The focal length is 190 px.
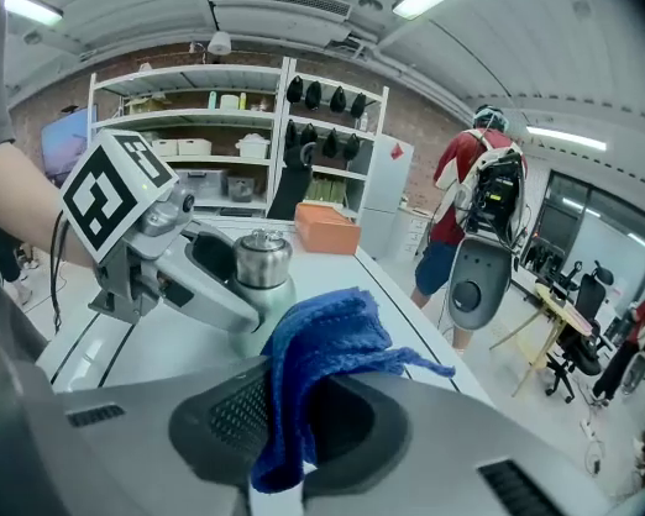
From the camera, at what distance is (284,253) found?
14.7cm

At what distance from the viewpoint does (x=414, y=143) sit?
263.2 centimetres

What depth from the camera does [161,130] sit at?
1.479 m

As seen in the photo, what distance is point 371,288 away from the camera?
0.384m

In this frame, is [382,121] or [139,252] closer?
[139,252]

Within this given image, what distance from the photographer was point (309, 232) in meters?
0.462

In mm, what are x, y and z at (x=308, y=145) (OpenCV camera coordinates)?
(-65, -616, 932)

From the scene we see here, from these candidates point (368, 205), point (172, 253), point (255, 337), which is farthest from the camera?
point (368, 205)

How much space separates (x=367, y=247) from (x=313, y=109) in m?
1.722

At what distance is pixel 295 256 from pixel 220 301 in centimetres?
33.1

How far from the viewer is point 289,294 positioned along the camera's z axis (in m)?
0.161

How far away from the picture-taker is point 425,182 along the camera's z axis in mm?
2984

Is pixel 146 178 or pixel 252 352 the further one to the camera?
pixel 252 352

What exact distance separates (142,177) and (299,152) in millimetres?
1000

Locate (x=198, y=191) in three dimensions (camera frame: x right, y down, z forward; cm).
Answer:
(-120.9, -67.3, 155.5)

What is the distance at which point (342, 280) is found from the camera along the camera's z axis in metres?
0.390

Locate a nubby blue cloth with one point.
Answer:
(319,333)

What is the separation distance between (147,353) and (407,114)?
3.569 meters
